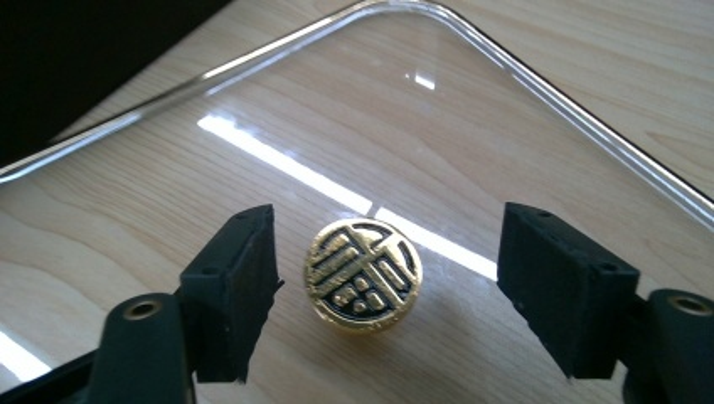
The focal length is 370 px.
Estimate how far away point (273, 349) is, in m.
0.12
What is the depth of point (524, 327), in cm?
12.3
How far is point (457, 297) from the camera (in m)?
0.13
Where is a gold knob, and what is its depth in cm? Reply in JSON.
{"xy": [362, 273], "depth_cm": 10.6}
